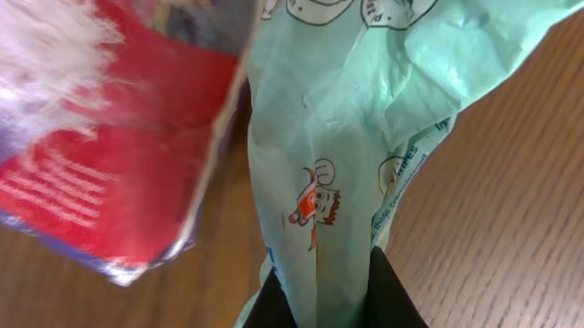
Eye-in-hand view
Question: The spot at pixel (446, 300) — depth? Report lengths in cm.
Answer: 16.0 centimetres.

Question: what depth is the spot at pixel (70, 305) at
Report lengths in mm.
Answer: 201 millimetres.

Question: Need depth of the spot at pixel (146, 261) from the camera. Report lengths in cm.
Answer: 13.6 centimetres.

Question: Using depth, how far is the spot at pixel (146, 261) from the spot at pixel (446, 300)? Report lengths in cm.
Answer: 11.8 centimetres.

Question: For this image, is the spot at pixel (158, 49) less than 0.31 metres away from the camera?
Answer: Yes.

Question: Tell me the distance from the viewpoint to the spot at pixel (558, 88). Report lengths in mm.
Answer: 146 millimetres.

